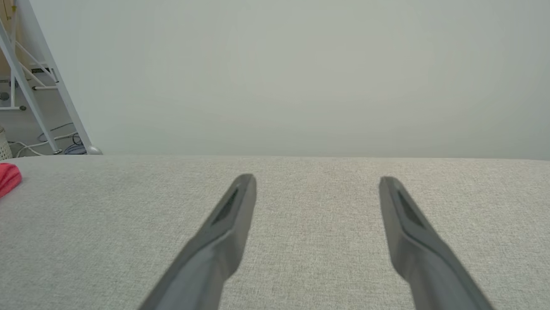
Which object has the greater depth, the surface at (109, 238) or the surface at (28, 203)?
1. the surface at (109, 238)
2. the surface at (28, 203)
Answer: 2
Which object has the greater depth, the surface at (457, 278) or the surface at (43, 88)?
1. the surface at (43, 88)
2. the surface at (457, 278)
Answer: 1
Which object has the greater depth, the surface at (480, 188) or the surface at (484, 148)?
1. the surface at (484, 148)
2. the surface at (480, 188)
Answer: 1
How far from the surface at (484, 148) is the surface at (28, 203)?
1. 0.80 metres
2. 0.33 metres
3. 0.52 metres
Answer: 1
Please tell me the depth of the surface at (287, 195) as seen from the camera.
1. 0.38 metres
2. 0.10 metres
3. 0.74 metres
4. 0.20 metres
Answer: 1
